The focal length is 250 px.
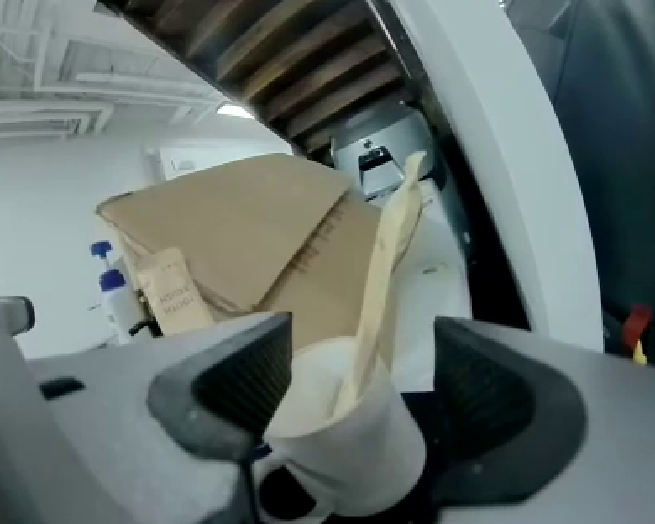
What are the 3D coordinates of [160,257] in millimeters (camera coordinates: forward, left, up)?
(245, 171, -3)

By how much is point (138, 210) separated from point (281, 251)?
20.8 cm

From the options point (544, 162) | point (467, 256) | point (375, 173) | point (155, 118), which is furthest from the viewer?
point (155, 118)

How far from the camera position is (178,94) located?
1980 millimetres

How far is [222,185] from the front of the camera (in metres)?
0.435

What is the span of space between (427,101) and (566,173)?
1.907 metres

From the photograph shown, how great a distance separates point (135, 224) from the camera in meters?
0.293

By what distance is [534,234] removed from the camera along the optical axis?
29.0 centimetres

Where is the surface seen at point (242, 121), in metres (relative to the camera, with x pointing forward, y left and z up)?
(3.227, 1.282, 1.942)

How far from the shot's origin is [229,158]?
3063mm

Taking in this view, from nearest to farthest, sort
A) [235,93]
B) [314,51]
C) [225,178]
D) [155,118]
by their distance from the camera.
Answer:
1. [225,178]
2. [314,51]
3. [235,93]
4. [155,118]

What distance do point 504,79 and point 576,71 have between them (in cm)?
22.7

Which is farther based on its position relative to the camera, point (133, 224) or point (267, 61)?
point (267, 61)

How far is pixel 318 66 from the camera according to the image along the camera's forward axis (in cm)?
152.2

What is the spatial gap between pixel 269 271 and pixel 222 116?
3.550m

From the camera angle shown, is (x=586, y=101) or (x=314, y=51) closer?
(x=586, y=101)

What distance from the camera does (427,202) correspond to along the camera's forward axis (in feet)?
2.378

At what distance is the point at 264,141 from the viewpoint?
3538 mm

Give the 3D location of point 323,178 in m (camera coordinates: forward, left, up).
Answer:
(0.621, 0.014, 0.209)

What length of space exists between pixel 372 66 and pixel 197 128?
2309mm

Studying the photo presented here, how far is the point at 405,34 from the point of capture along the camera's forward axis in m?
1.407

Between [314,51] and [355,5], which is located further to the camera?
[314,51]

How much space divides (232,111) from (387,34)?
210.5cm
